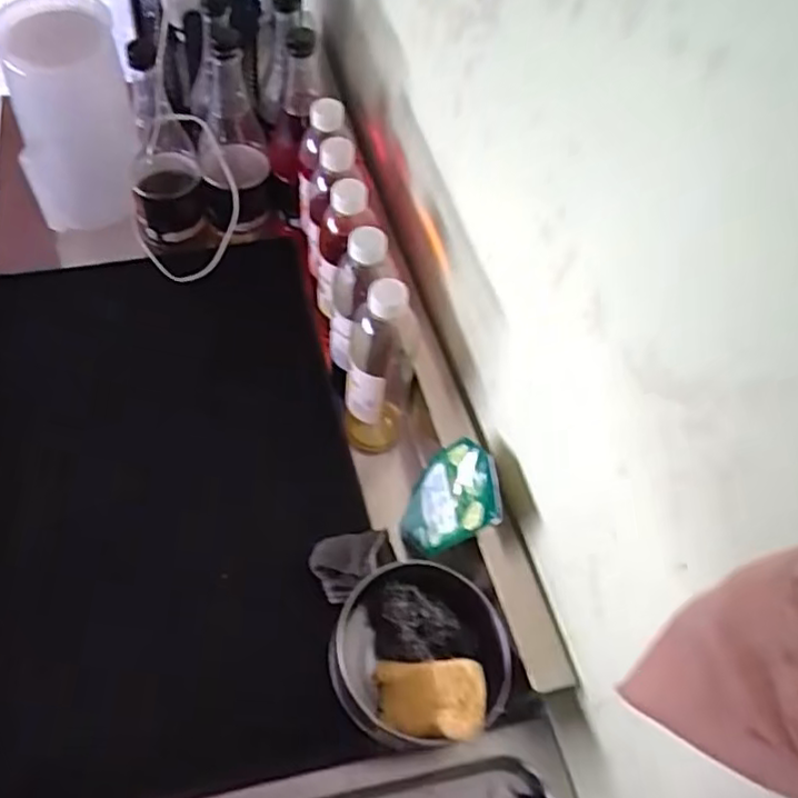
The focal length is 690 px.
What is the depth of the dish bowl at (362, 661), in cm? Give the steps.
Opposite edges: (420, 560), (420, 749)
Physical span: about 16.3 cm
Apparent span = 749 - 560 = 189 px
Distance from the camera = focal length * physical span / apparent span = 690 * 16.3 / 189 = 59.5 cm
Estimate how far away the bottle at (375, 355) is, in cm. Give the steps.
Opposite edges: (389, 276), (369, 453)
Physical span: about 17.2 cm
Apparent span = sqrt((389 - 369)^2 + (453 - 276)^2) = 178 px
Distance from the camera = focal length * physical span / apparent span = 690 * 17.2 / 178 = 66.7 cm
